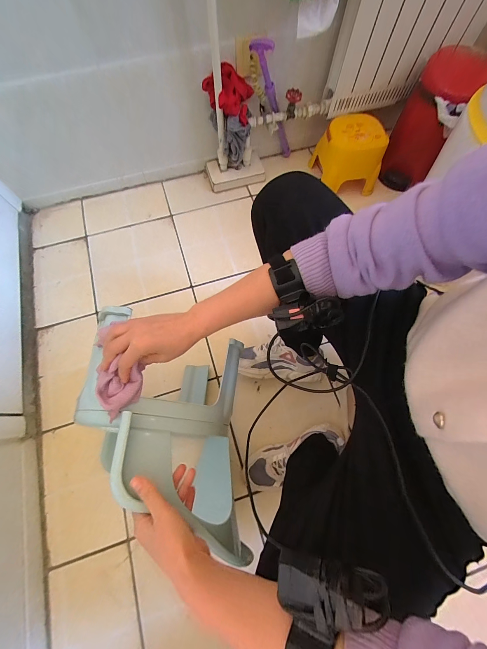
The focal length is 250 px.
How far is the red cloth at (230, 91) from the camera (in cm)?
71.6
